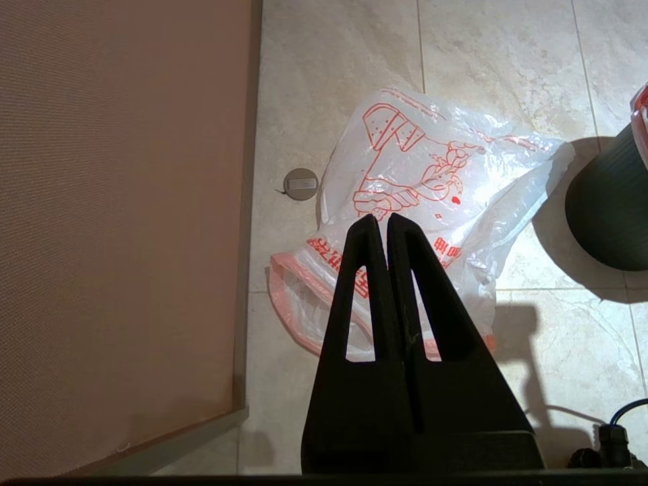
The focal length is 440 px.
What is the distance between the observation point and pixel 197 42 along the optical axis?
0.508 meters

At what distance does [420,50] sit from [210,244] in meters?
0.564

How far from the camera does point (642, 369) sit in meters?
0.644

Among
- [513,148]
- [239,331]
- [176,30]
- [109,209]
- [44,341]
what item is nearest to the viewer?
[44,341]

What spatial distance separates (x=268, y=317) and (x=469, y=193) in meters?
0.375

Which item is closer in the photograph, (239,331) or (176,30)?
(176,30)

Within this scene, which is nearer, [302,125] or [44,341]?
[44,341]

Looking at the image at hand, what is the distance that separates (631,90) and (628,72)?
4.0 cm

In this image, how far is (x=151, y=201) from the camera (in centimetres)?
39.6

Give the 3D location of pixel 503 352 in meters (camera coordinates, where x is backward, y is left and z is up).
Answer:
(-0.659, -0.274, -0.166)

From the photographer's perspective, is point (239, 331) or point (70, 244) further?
point (239, 331)

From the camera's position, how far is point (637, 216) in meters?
0.571

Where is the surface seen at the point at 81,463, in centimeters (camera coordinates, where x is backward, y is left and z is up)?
(-30.1, 16.4, -14.9)

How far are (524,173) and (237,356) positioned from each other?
536mm

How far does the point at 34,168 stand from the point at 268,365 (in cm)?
45.9

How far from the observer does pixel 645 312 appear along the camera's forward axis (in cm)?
66.7

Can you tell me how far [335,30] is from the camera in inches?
32.98

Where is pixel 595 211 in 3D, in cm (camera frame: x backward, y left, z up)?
(-63.9, -40.6, 4.7)

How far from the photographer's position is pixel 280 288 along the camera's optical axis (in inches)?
25.10

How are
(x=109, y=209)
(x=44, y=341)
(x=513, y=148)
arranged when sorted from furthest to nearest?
(x=513, y=148)
(x=109, y=209)
(x=44, y=341)

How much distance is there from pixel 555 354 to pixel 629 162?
0.297 metres

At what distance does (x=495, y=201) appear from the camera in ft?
2.316

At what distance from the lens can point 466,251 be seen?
2.184 ft
